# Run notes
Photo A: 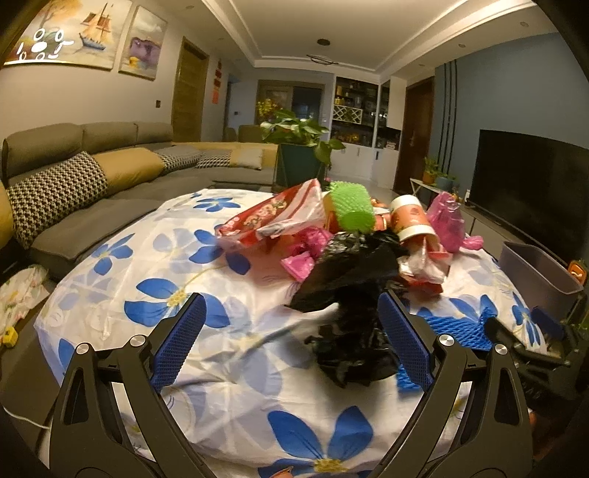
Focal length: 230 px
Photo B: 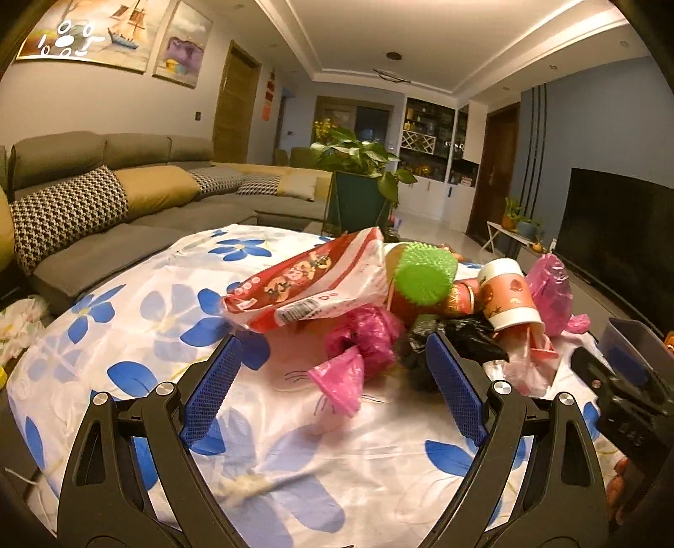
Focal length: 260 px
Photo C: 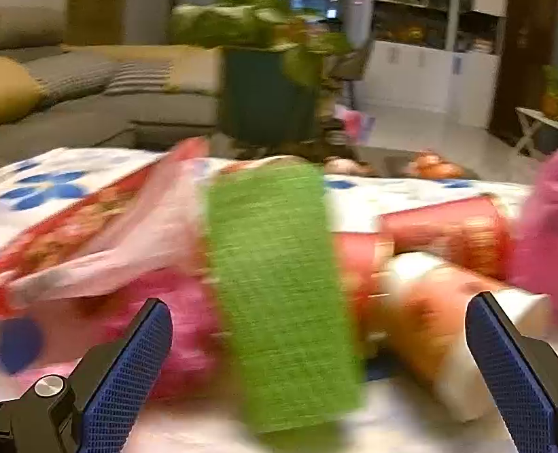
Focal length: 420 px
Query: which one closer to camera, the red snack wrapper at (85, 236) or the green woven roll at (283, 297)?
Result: green woven roll
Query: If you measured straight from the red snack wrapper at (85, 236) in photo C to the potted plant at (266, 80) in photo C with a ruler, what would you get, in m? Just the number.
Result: 0.45
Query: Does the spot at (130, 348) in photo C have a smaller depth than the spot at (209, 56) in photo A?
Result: yes
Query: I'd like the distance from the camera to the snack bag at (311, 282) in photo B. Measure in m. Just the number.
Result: 0.22
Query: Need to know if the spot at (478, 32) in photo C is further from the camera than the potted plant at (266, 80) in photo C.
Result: yes
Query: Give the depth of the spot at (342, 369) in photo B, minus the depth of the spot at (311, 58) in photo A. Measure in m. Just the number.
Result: -2.81
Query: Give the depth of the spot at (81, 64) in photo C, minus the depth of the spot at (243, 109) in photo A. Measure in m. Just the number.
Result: -2.64
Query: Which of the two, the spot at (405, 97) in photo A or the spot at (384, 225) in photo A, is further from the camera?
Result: spot at (405, 97) in photo A
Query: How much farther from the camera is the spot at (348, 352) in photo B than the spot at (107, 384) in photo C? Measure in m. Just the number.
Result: 0.09
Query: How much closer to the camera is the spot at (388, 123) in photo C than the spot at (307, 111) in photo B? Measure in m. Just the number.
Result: 0.67
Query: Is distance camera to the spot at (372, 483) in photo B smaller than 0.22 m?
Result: yes
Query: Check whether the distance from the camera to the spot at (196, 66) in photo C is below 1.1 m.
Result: no
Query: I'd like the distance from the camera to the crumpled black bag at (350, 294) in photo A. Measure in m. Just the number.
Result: 0.18
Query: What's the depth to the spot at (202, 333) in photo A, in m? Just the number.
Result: 0.17
